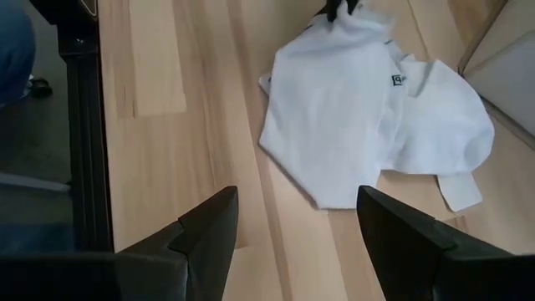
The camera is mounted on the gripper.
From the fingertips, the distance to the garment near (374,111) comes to 10.7 centimetres.
